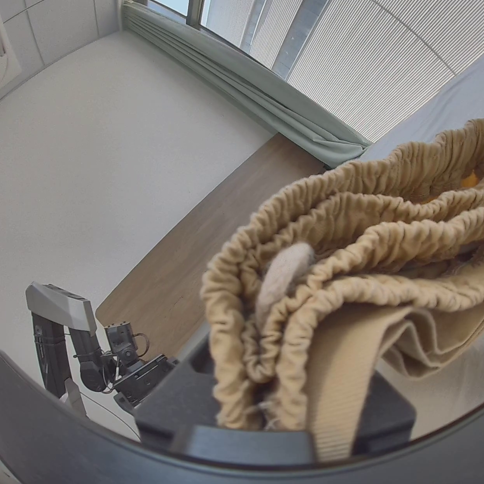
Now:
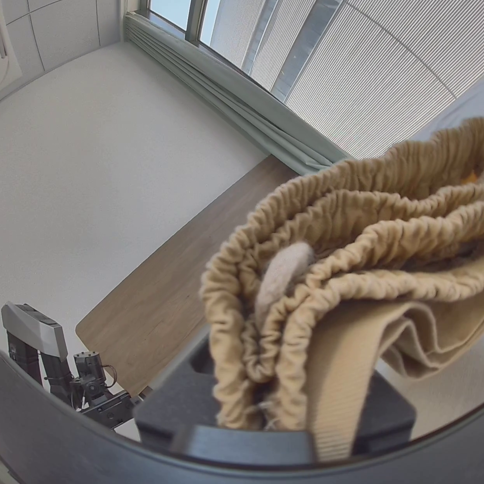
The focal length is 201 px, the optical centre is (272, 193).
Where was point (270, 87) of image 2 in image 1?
[271, 68]
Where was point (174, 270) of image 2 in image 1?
[190, 247]
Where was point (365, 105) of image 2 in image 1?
[368, 82]
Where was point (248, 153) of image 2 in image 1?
[255, 133]
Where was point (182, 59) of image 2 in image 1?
[185, 44]
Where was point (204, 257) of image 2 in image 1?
[219, 233]
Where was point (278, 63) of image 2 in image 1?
[277, 44]
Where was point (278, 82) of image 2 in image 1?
[276, 63]
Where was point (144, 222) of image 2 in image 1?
[158, 203]
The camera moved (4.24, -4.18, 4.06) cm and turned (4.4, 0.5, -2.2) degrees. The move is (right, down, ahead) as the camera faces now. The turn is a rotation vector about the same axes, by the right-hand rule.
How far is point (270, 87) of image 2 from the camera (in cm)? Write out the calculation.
Match in image 1: (271, 68)
Lens distortion: too large to triangulate
Depth by eye ≈ 119.2 cm
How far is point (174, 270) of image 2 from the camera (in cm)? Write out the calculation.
Match in image 1: (190, 247)
Lens distortion: too large to triangulate
Depth by eye ≈ 82.9 cm
